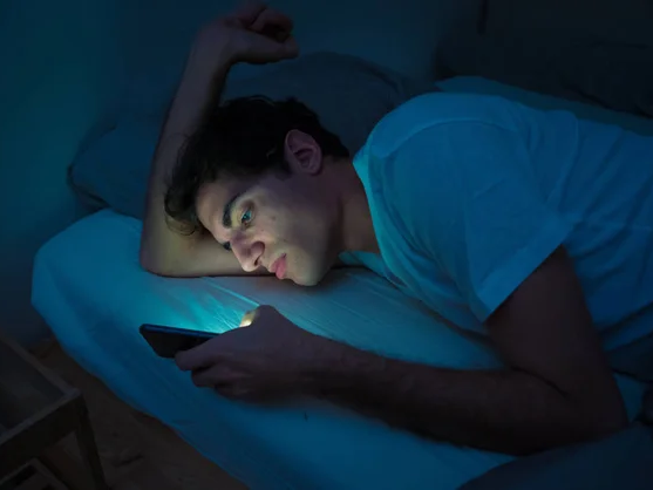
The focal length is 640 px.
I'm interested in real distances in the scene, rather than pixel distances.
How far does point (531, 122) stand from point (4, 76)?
0.96 meters

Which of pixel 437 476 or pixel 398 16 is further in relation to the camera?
pixel 398 16

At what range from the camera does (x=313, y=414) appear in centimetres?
93

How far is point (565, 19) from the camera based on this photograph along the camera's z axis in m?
2.23

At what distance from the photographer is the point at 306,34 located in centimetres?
167

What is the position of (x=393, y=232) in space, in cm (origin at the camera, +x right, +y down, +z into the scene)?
(10, -2, 98)

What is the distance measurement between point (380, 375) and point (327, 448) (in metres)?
0.13

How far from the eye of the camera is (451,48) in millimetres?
2005

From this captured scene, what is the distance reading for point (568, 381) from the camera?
2.53 feet

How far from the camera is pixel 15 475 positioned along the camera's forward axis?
1239 mm

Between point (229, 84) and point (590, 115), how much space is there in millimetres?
886

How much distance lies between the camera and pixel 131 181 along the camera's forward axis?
1329 mm

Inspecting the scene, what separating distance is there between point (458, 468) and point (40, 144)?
102 cm

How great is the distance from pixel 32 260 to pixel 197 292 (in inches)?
18.4

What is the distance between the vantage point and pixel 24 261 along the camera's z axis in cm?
137

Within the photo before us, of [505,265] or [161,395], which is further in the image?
[161,395]

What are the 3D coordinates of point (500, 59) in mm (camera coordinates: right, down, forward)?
(508, -544, 1878)

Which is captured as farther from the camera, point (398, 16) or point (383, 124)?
point (398, 16)

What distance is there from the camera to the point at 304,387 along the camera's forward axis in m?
0.92

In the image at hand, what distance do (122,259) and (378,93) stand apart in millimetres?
661

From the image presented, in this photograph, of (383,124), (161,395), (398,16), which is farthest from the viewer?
(398,16)

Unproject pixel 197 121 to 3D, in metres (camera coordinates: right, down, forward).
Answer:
(-0.24, -0.23, 1.19)

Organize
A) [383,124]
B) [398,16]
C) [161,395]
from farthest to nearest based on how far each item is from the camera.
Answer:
[398,16] > [161,395] > [383,124]
